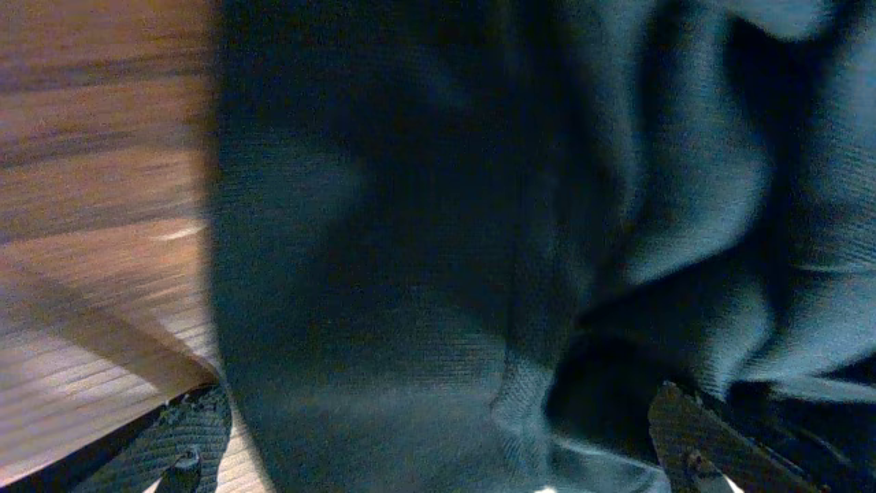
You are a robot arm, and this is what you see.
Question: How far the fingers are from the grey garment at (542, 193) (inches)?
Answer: 2.1

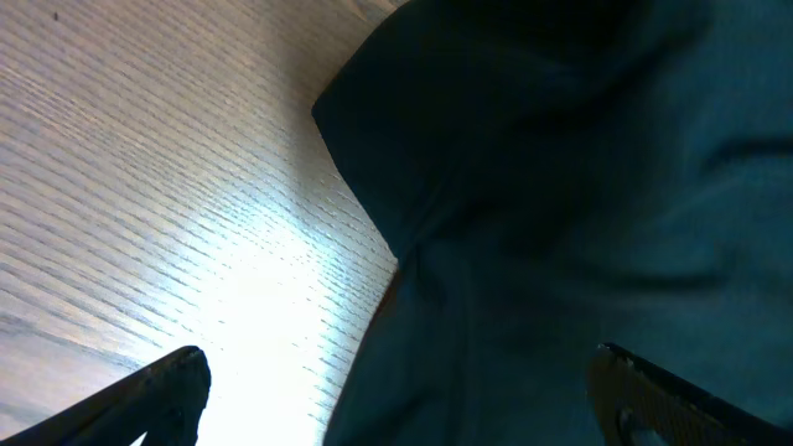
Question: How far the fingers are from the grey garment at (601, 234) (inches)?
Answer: 5.9

